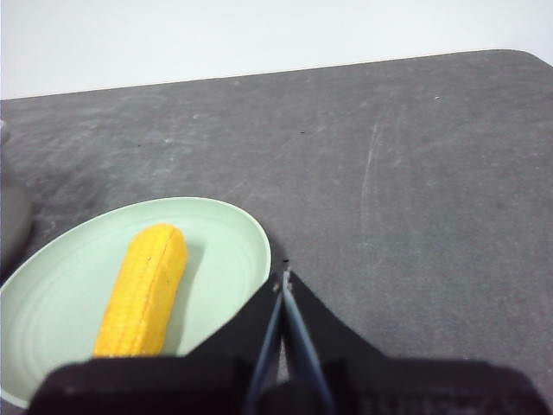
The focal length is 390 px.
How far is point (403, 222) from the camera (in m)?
0.333
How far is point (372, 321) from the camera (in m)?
0.256
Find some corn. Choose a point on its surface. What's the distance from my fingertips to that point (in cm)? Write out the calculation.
Where the fingertips would meet: at (283, 281), depth ≈ 13.4 cm
Corn: at (145, 290), depth ≈ 25.0 cm
Ahead = object depth − fingertip depth = 25.0 − 13.4 = 11.6 cm
Right of the fingertips ≈ -8.8 cm
Down from the fingertips ≈ 2.8 cm
Total distance = √(ahead² + right² + down²) = √(11.6² + (-8.8)² + 2.8²) = 14.8 cm
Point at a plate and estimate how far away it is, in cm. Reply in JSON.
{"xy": [246, 228], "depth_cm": 32.1}
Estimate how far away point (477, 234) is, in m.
0.309
